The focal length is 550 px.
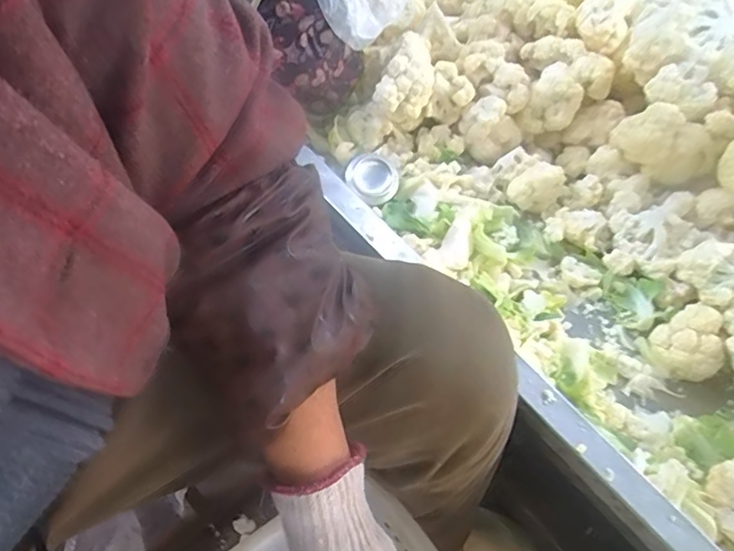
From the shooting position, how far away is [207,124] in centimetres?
27.1

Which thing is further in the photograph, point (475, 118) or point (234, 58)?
point (475, 118)

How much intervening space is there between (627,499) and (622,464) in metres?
0.029

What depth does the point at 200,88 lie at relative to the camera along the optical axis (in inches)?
10.29

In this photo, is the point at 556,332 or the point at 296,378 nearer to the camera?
the point at 296,378

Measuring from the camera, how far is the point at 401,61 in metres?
0.681

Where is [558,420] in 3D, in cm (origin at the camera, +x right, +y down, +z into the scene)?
(15.8, 12.3, 46.8)

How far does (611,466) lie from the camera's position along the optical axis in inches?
17.63

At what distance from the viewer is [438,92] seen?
72.7cm

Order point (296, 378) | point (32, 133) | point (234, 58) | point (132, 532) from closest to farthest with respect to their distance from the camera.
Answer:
point (32, 133), point (234, 58), point (296, 378), point (132, 532)

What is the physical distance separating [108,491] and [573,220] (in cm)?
56.5

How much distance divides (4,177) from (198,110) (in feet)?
0.383

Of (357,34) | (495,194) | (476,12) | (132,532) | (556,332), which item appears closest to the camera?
(132,532)

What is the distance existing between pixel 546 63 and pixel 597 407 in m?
0.454

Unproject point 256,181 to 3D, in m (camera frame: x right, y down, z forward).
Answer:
(-0.064, -0.053, 0.315)

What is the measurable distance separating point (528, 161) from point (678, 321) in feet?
0.830

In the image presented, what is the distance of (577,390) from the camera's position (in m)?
0.516

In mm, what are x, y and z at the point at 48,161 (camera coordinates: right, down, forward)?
(-104, -37, 172)

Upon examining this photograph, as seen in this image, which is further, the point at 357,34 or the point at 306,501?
the point at 357,34

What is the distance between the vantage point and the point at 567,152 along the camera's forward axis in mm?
768

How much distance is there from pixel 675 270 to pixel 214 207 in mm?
524

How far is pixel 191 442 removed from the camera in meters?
0.360

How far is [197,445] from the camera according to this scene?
361 millimetres
